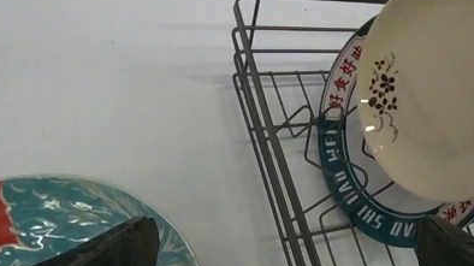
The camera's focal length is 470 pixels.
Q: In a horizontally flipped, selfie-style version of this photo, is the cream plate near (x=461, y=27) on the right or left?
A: Left
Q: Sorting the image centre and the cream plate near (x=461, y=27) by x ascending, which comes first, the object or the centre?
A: The centre
